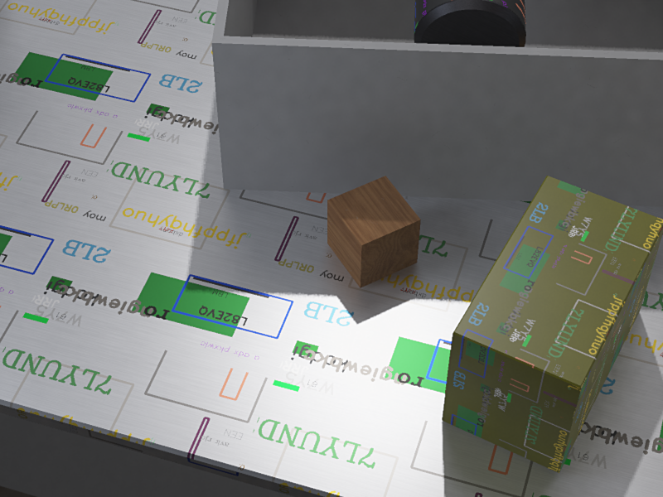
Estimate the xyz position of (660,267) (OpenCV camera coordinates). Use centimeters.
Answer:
(19.5, 1.2, 81.3)

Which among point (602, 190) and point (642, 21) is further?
point (642, 21)

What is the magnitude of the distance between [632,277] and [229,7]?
0.897 ft

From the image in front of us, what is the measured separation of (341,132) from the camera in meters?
0.808

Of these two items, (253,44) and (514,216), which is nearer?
(253,44)

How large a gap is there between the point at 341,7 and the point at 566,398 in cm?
38.7

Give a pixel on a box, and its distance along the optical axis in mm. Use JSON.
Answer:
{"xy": [549, 322], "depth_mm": 686}

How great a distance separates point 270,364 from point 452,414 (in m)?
0.107

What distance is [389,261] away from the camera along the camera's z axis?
2.619ft

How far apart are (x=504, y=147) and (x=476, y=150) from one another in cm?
1.6

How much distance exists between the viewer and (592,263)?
0.711 m

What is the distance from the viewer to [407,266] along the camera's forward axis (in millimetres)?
812

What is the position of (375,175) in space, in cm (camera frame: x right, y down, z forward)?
(2.7, -4.4, 83.5)

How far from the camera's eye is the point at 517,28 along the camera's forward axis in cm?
80.1

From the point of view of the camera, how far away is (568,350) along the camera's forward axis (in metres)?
0.675

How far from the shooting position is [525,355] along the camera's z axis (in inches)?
26.51

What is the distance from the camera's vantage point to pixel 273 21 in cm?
94.7

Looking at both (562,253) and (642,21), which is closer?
(562,253)
